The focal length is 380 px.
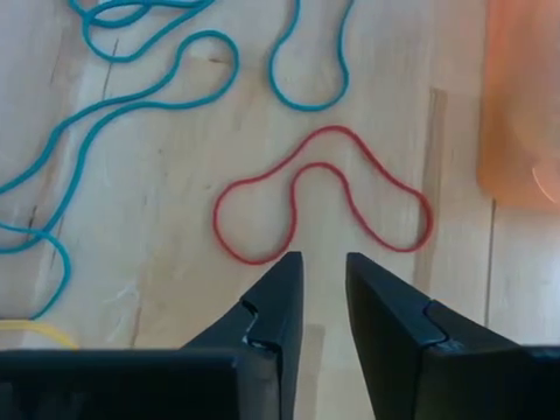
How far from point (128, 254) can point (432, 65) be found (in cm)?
18.9

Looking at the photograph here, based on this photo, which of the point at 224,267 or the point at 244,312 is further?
the point at 224,267

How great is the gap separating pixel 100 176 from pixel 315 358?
133 mm

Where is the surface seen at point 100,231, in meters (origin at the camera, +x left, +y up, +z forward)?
(0.082, -0.010, 0.177)

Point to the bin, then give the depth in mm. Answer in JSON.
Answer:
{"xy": [532, 128], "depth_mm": 165}

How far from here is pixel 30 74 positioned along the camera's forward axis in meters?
0.179

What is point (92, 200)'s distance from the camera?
178 millimetres

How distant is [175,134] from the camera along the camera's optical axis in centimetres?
18.6

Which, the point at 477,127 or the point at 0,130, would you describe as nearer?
the point at 0,130

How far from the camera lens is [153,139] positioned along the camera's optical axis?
0.184 metres

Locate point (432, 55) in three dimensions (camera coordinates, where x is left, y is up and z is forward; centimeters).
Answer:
(-8.6, 8.8, 21.1)

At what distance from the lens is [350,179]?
0.645 ft

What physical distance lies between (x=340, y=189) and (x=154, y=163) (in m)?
0.092

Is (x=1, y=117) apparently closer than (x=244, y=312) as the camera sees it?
No

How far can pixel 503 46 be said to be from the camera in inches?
7.98

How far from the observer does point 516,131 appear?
0.179m

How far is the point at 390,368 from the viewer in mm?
74

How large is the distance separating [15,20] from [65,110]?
48 mm
